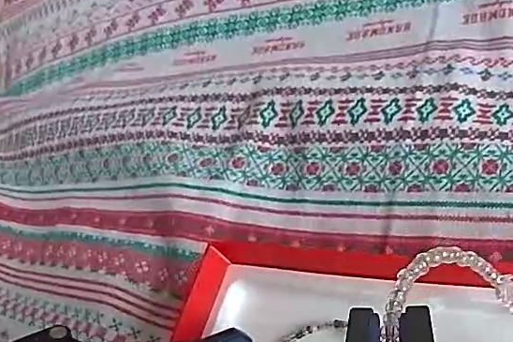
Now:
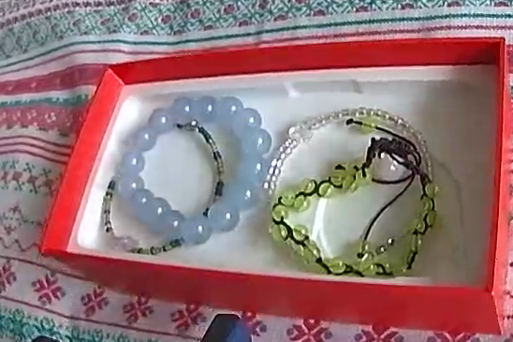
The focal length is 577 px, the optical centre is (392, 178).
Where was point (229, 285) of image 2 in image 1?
out of view
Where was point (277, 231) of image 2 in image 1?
out of view
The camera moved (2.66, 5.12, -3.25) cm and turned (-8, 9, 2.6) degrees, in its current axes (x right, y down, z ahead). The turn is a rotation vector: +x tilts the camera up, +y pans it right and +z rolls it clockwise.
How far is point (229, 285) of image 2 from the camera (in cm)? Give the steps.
In image 1: out of view, so can't triangulate
Depth by eye ≈ 19.4 cm
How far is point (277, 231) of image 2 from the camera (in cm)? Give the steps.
In image 1: out of view, so can't triangulate
Depth by eye ≈ 19.6 cm
